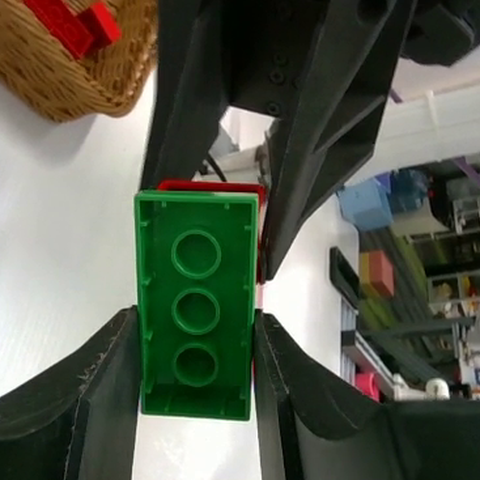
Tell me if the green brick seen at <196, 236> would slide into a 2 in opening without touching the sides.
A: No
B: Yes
B: Yes

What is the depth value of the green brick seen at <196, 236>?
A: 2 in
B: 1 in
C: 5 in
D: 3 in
C: 5 in

